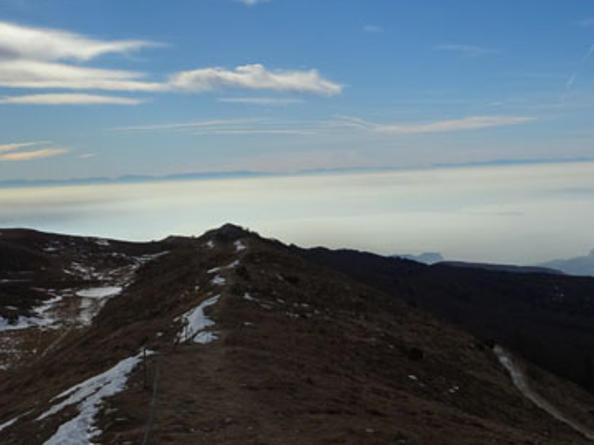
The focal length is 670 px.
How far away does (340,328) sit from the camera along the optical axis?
39015mm

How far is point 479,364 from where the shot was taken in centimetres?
4550

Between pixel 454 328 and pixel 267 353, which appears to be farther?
pixel 454 328

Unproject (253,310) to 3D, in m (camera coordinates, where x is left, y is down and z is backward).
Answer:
(2.35, 5.23, -38.26)

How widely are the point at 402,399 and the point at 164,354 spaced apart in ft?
34.5

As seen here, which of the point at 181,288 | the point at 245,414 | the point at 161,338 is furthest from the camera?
the point at 181,288

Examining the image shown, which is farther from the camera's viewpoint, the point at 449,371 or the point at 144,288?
the point at 144,288

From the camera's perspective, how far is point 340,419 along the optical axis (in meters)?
21.3

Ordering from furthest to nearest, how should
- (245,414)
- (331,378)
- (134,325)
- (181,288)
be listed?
(181,288) → (134,325) → (331,378) → (245,414)

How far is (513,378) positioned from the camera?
48.6 meters

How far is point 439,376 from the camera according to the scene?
34809mm

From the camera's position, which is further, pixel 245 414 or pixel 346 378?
pixel 346 378

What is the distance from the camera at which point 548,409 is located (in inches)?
1668

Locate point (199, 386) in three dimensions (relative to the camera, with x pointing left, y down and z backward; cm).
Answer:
(345, 603, -2414)

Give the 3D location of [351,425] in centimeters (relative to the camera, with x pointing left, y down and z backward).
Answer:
(-175, 649, -2057)

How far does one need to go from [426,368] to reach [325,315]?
9.10 m

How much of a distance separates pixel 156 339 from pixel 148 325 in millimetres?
6016

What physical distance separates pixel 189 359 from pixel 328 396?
688cm

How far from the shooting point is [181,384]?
24.4 m

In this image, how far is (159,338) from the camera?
111ft

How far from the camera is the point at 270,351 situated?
1179 inches

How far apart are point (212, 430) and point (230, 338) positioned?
11939mm

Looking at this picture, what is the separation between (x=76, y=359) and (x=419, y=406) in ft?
67.3
